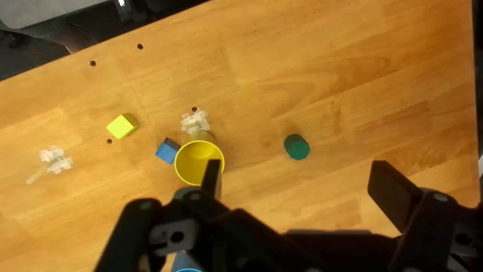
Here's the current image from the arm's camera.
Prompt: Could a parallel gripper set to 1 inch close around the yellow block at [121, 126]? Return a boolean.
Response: False

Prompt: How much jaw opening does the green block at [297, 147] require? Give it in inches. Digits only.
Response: 1.5

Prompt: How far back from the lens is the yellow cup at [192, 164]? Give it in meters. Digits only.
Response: 0.487

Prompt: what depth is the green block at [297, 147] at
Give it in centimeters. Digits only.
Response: 49.0

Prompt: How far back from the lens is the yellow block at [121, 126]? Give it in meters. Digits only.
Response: 0.454

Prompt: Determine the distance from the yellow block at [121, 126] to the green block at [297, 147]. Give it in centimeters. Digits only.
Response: 29.9

